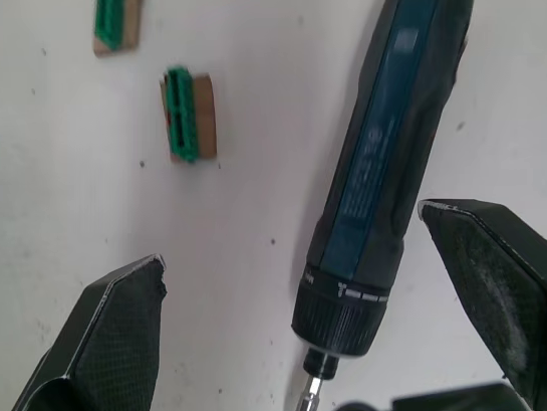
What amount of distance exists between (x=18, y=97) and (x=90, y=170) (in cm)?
6.2

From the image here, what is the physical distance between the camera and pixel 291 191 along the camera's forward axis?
0.623 feet

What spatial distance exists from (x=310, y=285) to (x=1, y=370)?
0.612 ft

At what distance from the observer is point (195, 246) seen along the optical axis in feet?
0.645

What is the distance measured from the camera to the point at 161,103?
200 millimetres

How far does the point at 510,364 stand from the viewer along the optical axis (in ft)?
0.241

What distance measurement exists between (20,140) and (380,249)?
0.200m

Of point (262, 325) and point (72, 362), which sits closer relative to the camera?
point (72, 362)

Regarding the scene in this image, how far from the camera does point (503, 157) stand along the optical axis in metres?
0.172

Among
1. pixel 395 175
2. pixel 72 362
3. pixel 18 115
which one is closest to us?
pixel 72 362

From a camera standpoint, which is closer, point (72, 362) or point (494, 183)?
point (72, 362)

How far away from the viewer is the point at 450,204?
9.5 centimetres

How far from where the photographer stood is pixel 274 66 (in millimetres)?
191

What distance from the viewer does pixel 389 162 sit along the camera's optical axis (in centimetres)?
14.9

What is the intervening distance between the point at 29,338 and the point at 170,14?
191 millimetres

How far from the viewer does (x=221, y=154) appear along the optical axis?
0.638 feet

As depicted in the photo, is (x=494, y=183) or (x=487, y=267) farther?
(x=494, y=183)

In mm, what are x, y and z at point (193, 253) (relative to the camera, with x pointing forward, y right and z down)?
(197, -40, 24)

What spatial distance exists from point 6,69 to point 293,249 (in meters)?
0.189

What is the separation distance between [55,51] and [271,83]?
0.402ft

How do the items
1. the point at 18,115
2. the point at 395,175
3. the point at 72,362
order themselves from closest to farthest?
the point at 72,362 → the point at 395,175 → the point at 18,115

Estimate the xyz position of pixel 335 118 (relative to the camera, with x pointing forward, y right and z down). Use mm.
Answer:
(187, 29, -41)

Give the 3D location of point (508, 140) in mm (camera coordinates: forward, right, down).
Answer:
(171, 101, -28)
